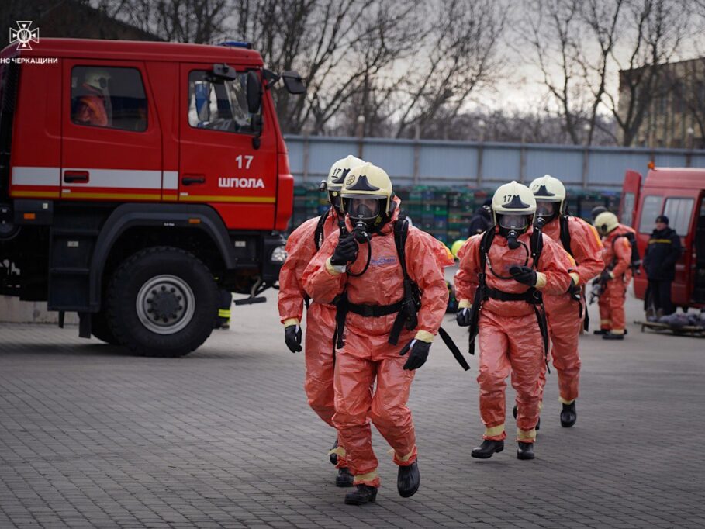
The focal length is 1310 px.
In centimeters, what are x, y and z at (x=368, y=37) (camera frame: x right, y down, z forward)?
(50, -690, 3990)

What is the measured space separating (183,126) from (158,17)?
1782 cm

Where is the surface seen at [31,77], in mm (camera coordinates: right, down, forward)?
(-3278, -1912, 13407)

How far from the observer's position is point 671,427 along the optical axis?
993 cm

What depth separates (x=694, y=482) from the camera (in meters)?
7.75

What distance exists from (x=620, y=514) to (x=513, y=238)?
229cm

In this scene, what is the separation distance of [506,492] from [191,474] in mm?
1798

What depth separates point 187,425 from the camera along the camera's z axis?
935cm

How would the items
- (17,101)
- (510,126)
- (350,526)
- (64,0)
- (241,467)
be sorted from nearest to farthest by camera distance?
1. (350,526)
2. (241,467)
3. (17,101)
4. (64,0)
5. (510,126)

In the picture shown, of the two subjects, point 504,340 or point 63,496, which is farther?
point 504,340

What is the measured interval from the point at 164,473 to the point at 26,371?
4.98 meters

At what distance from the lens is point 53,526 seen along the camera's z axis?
614 cm

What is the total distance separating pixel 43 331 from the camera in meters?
16.6

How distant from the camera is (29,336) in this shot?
15.9m

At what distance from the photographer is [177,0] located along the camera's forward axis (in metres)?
29.8

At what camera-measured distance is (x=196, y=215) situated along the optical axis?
13.8 metres

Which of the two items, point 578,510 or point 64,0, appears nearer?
point 578,510

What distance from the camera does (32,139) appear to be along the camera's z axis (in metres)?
13.4

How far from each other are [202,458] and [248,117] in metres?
6.39

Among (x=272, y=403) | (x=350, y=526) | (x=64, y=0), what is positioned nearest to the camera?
(x=350, y=526)

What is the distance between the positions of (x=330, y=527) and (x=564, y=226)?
178 inches

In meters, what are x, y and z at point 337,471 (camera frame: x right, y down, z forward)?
(-0.09, 1.21, 7.64)
